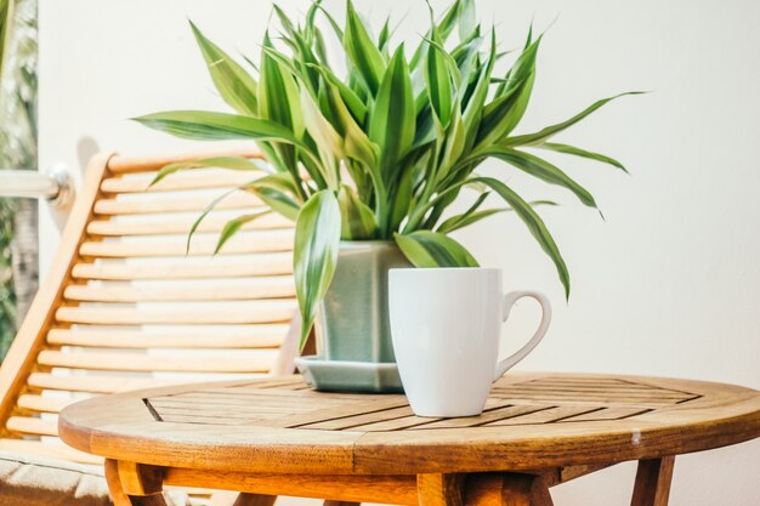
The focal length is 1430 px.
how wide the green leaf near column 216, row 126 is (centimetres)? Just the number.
2.3

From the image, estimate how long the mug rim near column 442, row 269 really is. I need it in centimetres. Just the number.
8.3

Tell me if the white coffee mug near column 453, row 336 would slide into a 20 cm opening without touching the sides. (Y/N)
Y

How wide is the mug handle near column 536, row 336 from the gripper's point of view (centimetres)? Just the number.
3.5

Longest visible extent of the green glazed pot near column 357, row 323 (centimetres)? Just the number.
13.3

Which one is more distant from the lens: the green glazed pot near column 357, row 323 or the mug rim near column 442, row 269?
green glazed pot

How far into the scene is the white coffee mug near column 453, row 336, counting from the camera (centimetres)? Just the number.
106.3

